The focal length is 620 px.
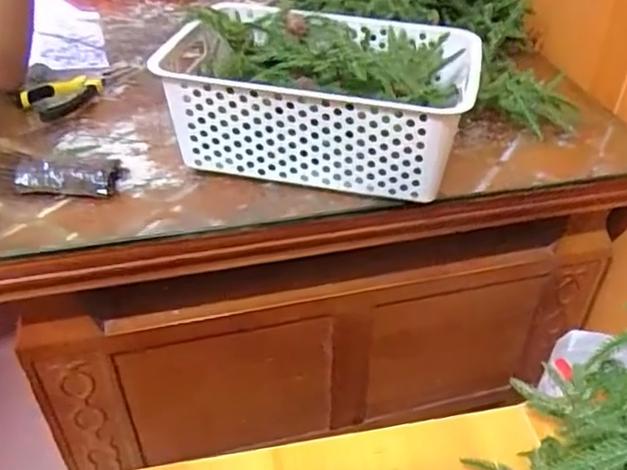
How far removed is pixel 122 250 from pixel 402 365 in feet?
1.368

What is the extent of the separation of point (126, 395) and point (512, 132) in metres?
0.566

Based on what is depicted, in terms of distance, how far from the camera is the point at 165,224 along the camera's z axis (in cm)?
60.8

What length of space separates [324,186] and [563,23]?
0.898 meters

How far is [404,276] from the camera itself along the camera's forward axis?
0.761 metres

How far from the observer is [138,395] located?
75.7cm

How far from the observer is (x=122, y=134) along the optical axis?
2.436ft

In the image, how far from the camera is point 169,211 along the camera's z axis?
0.633m

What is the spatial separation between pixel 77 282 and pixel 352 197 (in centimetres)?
28.2

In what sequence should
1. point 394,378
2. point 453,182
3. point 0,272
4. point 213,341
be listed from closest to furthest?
1. point 0,272
2. point 453,182
3. point 213,341
4. point 394,378

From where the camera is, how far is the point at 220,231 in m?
0.610

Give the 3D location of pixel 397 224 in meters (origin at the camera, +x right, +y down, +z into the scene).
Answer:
(0.091, -0.010, 0.659)

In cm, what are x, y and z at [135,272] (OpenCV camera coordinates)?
(-17.2, 3.8, 62.6)

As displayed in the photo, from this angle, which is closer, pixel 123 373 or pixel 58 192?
pixel 58 192

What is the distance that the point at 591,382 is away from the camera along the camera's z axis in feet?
1.458

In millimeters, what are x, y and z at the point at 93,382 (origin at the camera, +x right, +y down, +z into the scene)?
(-250, 171, 733)

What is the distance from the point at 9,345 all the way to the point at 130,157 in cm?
82.9

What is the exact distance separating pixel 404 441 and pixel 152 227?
1.015ft

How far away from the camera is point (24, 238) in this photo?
0.590 m

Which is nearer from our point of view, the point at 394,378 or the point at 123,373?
the point at 123,373

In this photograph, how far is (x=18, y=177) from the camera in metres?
0.640

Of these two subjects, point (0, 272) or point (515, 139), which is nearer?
point (0, 272)

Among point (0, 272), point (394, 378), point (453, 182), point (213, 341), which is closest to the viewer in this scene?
point (0, 272)
